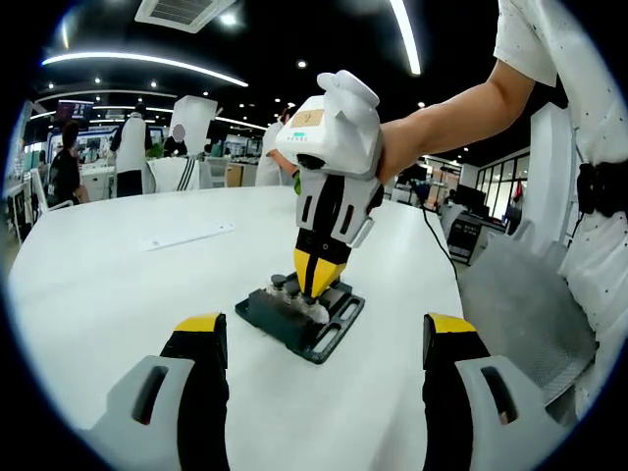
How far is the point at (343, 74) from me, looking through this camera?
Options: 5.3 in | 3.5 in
5.3 in

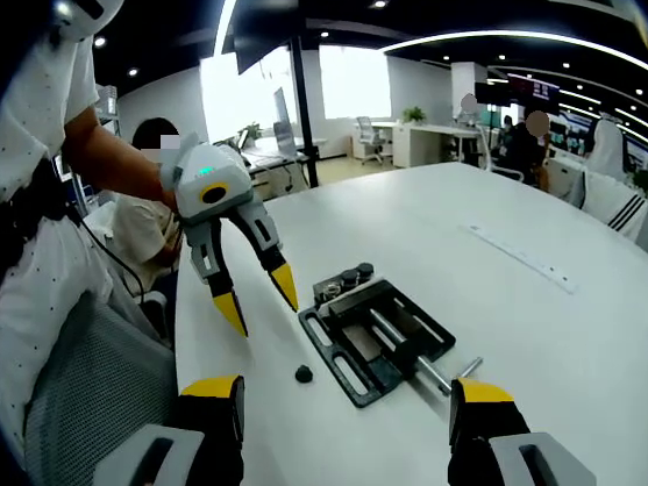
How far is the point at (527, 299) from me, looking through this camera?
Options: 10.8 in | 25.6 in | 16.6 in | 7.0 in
10.8 in

